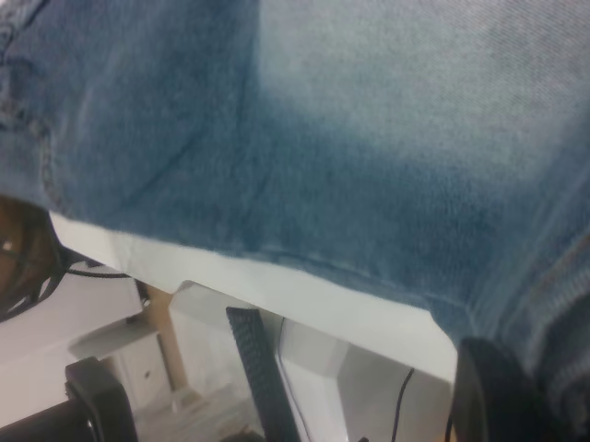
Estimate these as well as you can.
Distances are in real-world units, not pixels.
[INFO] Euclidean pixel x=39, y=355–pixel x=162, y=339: 26.9 inches
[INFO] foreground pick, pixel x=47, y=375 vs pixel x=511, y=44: pixel x=511, y=44
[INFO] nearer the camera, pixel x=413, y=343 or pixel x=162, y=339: pixel x=413, y=343
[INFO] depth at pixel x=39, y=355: 126.4 inches
